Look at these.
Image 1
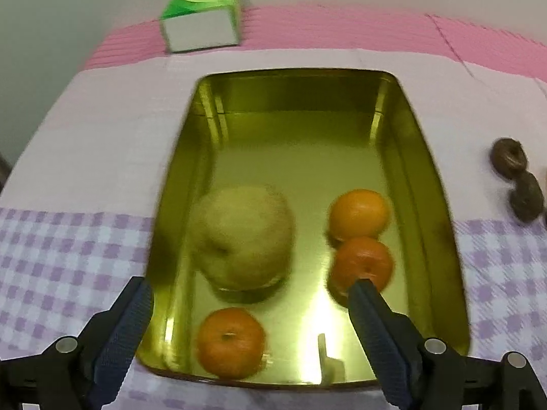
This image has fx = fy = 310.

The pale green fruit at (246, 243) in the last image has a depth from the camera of 15.4cm.
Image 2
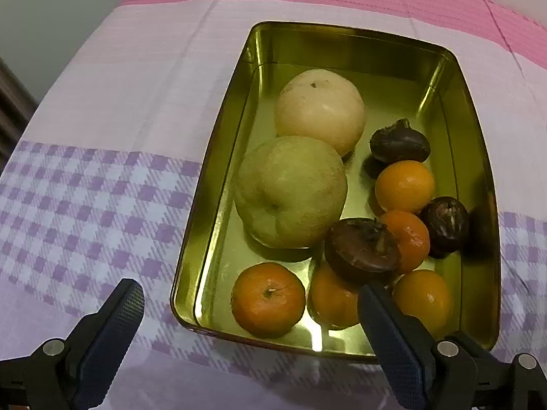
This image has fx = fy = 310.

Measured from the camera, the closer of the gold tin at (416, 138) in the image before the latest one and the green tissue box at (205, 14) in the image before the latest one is the gold tin.
